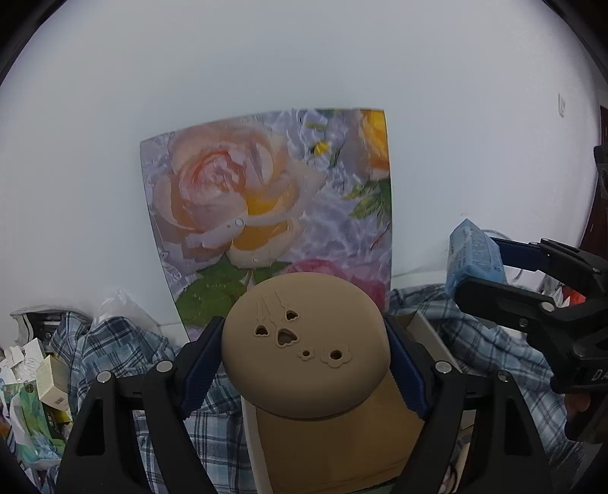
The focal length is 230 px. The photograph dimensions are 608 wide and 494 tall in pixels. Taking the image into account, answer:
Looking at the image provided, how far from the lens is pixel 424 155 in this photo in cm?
31.7

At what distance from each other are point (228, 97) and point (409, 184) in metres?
0.293

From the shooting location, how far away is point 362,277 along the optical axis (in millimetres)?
304

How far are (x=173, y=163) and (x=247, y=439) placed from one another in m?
0.298

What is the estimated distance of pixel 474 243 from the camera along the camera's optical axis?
10.6 cm

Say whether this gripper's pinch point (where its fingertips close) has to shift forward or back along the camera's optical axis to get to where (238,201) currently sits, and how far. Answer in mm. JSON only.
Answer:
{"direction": "forward", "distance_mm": 115}

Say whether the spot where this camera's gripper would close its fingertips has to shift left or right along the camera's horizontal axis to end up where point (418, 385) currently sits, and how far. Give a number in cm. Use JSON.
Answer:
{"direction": "right", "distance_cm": 4.0}

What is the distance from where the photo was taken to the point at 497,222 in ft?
1.498

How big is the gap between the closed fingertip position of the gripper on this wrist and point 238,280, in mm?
164

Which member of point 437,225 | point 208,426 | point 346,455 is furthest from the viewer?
point 437,225

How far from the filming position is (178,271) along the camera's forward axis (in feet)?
0.841

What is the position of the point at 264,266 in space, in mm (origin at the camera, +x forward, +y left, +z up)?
(274, 48, -11)

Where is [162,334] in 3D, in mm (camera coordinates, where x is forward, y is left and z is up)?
(333, 245, -134)

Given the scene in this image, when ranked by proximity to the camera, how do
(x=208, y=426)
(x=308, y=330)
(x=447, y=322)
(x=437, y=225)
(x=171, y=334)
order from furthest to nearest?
(x=437, y=225), (x=171, y=334), (x=447, y=322), (x=208, y=426), (x=308, y=330)

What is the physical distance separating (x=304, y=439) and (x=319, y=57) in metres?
0.444

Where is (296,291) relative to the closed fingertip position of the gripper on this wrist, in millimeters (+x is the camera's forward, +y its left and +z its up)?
(-15, 4, 17)

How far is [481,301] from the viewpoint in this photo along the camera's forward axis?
8.7cm

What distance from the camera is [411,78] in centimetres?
24.4

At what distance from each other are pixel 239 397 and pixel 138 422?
144 millimetres

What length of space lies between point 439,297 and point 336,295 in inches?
11.98

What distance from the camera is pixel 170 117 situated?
0.204 meters

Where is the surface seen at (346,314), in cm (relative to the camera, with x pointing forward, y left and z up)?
(10.4, -1.9, -2.7)

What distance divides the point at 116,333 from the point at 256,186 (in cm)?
28.6

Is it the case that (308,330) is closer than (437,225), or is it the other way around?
(308,330)

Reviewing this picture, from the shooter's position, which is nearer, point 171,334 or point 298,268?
point 298,268

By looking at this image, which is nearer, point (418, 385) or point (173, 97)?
point (418, 385)

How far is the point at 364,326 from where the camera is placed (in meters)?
0.098
